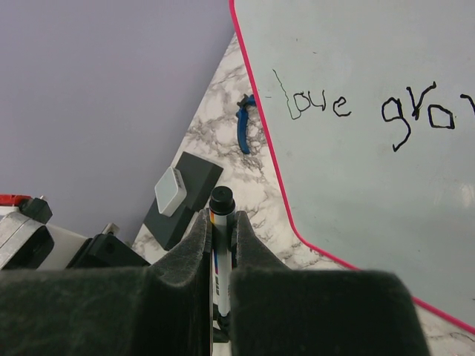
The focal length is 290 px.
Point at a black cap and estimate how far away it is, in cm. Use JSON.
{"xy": [221, 203], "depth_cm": 11.0}
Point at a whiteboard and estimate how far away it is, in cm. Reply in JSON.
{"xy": [364, 83], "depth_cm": 18.4}
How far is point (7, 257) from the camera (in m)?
0.173
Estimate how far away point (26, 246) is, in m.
0.183
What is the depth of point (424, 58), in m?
0.149
